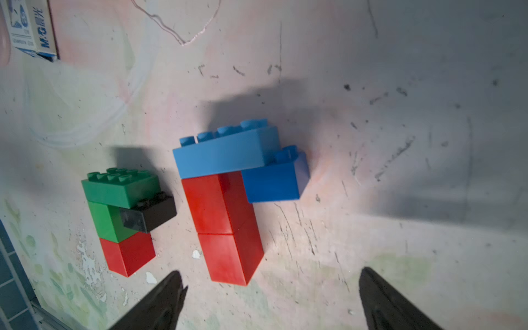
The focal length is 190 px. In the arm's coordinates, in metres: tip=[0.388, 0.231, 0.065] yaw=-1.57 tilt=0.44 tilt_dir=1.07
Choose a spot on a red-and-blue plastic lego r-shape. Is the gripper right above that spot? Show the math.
Red-and-blue plastic lego r-shape: pixel (225, 205)
Spot straight below the gripper: (293, 225)
Error right in the image ~ -0.037 m
Error up in the image ~ 0.022 m
Image right, in the arm's axes = (cos(yaw), sin(yaw)) = (cos(-1.57), sin(-1.57)) = (0.001, -1.000)
Image up, in the arm's axes = (-sin(yaw), cos(yaw)) = (1.000, 0.001)
Move = error right * image right + error up * image up = -0.037 * (0.001, -1.000) + 0.022 * (1.000, 0.001) = (0.022, 0.037) m
New position = tip + move = (0.388, 0.231) + (0.022, 0.037) = (0.410, 0.268) m
Length of the move = sqrt(0.022**2 + 0.037**2) = 0.043 m
Lined up (within 0.02 m)? 0.043 >= 0.02, so no
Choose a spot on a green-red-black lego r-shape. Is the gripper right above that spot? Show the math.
Green-red-black lego r-shape: pixel (122, 211)
Spot straight below the gripper: (293, 225)
Error right in the image ~ -0.150 m
Error up in the image ~ -0.004 m
Image right, in the arm's axes = (cos(yaw), sin(yaw)) = (cos(-1.57), sin(-1.57)) = (0.001, -1.000)
Image up, in the arm's axes = (-sin(yaw), cos(yaw)) = (1.000, 0.001)
Move = error right * image right + error up * image up = -0.150 * (0.001, -1.000) + (-0.004) * (1.000, 0.001) = (-0.004, 0.150) m
New position = tip + move = (0.388, 0.231) + (-0.004, 0.150) = (0.384, 0.381) m
Length of the move = sqrt((-0.004)**2 + 0.150**2) = 0.150 m
Lined up (within 0.02 m)? 0.150 >= 0.02, so no
